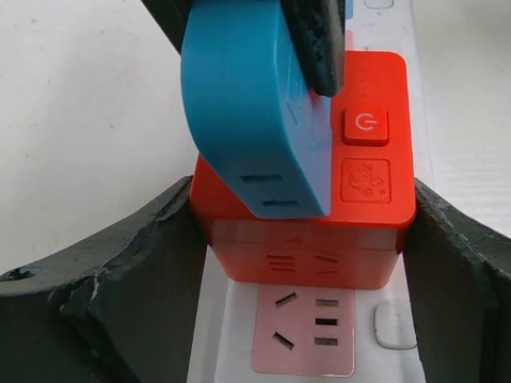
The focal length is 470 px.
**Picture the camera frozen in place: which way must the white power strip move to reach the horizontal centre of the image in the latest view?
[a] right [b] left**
b

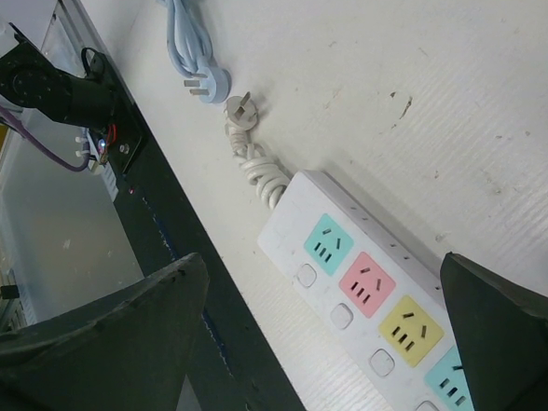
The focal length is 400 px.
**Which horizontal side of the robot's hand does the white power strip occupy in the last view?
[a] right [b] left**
a

